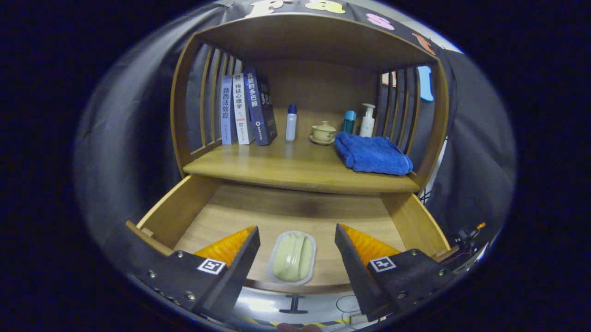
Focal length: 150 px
is the spot at pixel (229, 128) closer than 100 cm to the camera
Return a boolean.
=> True
How far does the drawer located at (184, 210) lie from the point of view of this shot? Reply in plain English.
=> Depth: 24.5 cm.
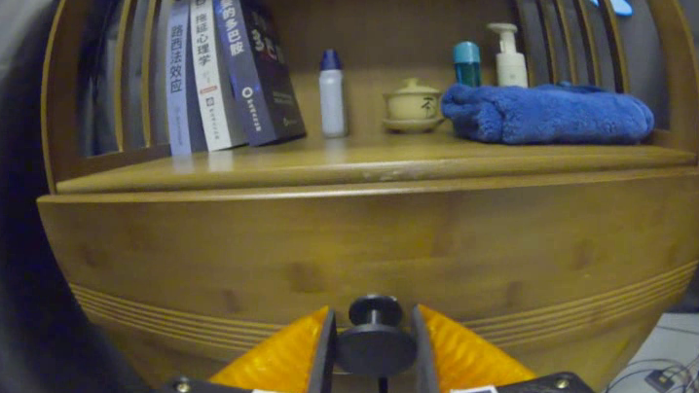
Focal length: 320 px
is the wooden countertop located at (349, 164) closer than 10 cm to the camera
Return a boolean.
=> False
How far does the round black knob located at (375, 312) lie from the point of view of this shot? Reply in plain English.
=> Depth: 13.5 cm.
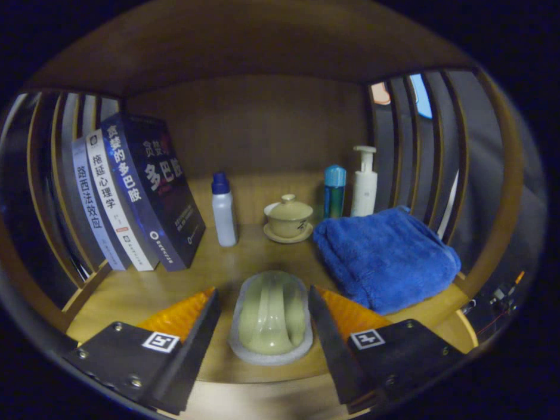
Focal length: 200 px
is the white pump bottle located at (364, 184) closer than 26 cm to the camera
Return a boolean.
=> False
How far does the folded blue towel located at (384, 258) lie from the point of view of this shot? Reply in plain English.
=> Depth: 19.1 cm.
